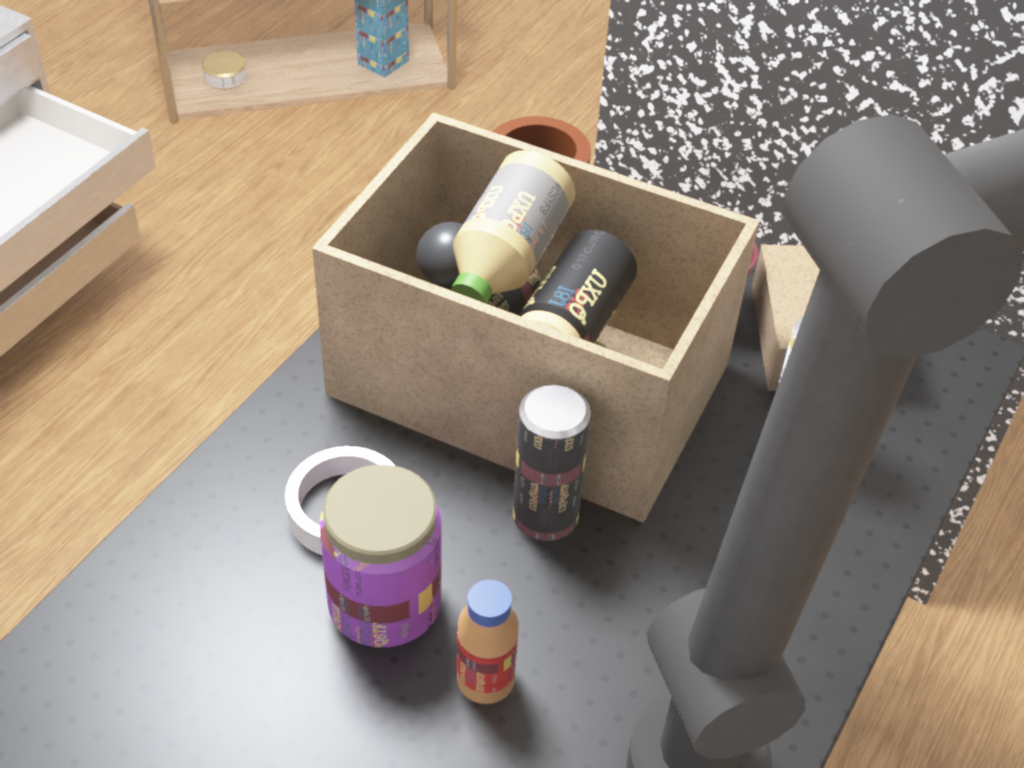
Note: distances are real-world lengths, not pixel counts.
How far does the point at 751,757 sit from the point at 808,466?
334mm

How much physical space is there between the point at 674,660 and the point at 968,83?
2.650 ft

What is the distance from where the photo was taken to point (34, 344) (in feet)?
7.257

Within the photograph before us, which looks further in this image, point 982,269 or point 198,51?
point 198,51

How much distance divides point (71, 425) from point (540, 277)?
1.097 meters

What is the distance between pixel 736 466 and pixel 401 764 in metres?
0.386

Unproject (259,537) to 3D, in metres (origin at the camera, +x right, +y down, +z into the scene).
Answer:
(-0.201, 0.122, 1.098)

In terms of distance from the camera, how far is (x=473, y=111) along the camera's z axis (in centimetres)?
267.5

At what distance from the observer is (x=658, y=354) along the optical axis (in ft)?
4.095

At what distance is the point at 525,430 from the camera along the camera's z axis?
3.345ft

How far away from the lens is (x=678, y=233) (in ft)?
3.801

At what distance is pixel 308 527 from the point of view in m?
1.077

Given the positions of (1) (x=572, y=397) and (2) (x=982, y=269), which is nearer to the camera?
(2) (x=982, y=269)

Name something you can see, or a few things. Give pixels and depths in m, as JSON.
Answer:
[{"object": "jar", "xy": [584, 286], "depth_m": 1.102}]

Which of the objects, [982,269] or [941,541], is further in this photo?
[941,541]

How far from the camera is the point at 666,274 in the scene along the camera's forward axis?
1.196 meters

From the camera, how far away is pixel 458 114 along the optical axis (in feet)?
8.749

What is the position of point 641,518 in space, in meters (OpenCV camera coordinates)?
(0.105, 0.109, 1.120)
